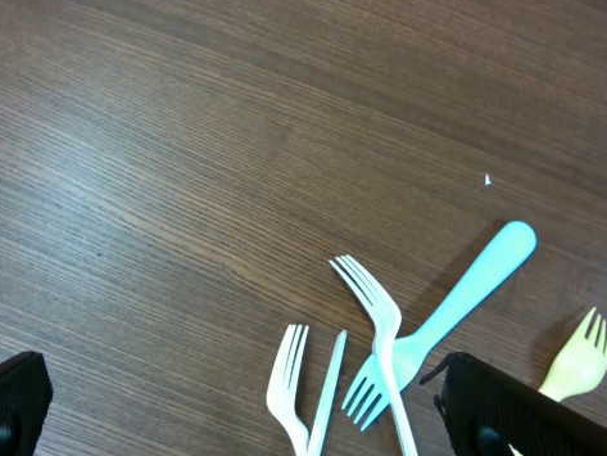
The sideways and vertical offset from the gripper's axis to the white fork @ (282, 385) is 0.8 inches right and 4.2 inches down.
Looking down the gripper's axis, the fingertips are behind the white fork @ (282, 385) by 3.7 inches.
